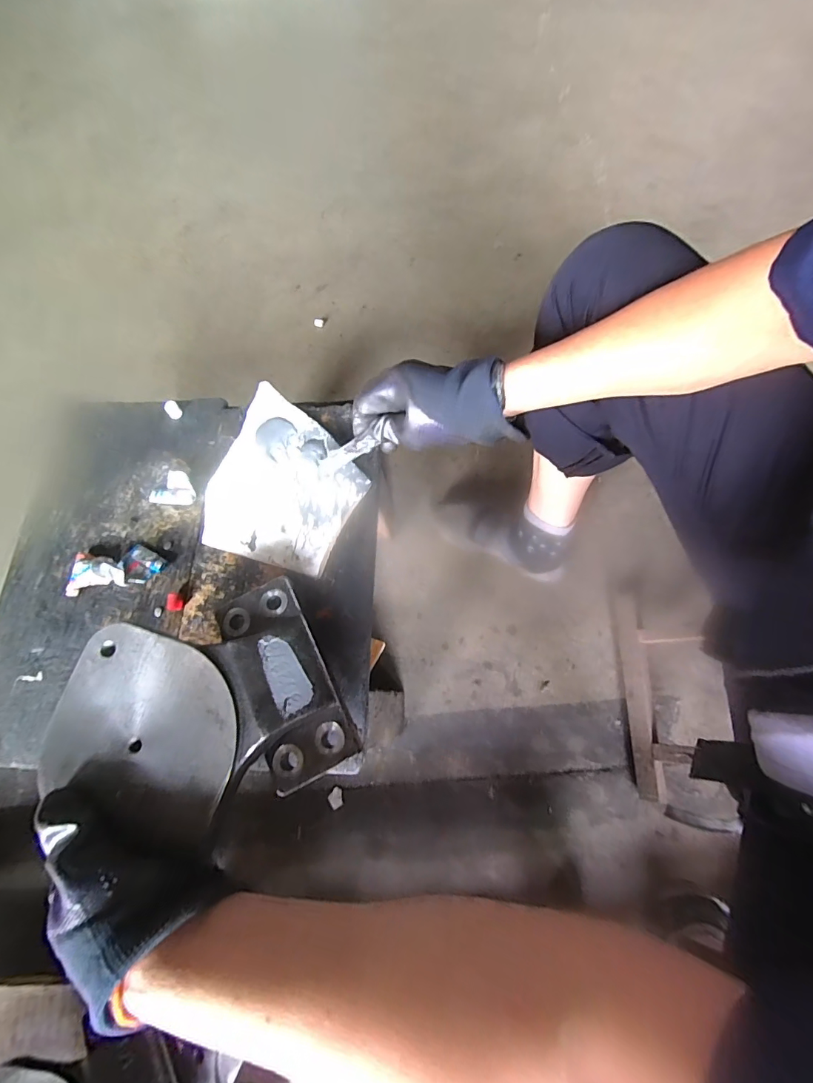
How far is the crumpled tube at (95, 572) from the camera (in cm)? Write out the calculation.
Endpoints: (65, 590), (125, 576)
Actual span ≈ 5.5 cm
Span in the image = sqrt((125 - 65)^2 + (590 - 576)^2) = 62 px
Focal length ≈ 440 px
Distance from the camera = focal length * actual span / span in the image = 440 * 5.5 / 62 = 39.0 cm
